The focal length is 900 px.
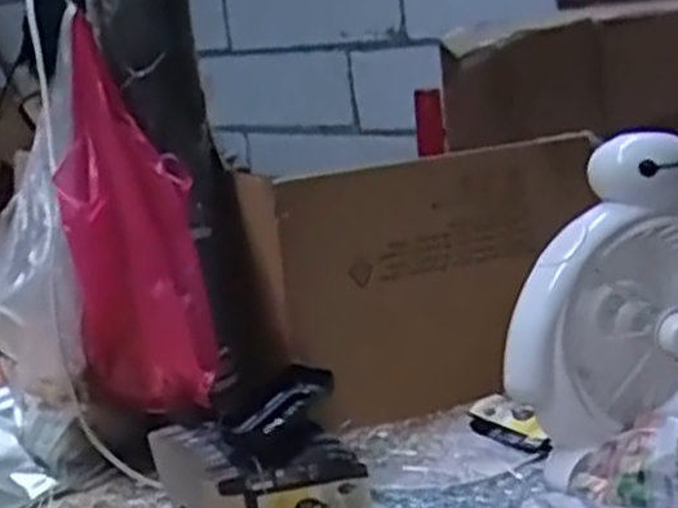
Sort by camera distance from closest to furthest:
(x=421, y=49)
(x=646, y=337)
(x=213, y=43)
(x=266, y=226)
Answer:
(x=646, y=337) < (x=266, y=226) < (x=421, y=49) < (x=213, y=43)

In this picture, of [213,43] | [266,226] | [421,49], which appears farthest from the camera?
[213,43]

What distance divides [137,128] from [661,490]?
48.9cm

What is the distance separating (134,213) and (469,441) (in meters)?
0.369

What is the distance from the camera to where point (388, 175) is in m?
0.855

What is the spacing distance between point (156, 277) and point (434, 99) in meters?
1.268

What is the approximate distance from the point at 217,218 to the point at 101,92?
0.158 meters

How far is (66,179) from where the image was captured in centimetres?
77.2

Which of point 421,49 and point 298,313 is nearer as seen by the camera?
point 298,313

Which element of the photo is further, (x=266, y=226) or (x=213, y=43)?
(x=213, y=43)

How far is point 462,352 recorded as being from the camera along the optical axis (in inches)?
36.95

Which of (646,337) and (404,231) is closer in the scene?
(646,337)

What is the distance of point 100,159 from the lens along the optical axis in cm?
75.5

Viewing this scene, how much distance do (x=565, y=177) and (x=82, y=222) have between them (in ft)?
1.624

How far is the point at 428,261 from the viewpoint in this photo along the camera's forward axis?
0.907 m

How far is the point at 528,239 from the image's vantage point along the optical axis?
0.915m

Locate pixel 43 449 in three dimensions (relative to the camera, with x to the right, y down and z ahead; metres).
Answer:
(-0.273, 0.181, 0.840)

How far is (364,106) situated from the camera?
2.153 metres

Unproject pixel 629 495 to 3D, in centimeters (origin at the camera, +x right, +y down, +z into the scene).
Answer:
(18.8, 15.7, 57.3)

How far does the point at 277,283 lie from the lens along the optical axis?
34.00 inches

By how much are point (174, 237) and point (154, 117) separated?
108 millimetres

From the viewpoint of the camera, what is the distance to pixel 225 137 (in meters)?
2.402

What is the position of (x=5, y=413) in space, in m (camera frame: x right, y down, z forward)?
(-0.320, 0.153, 0.877)
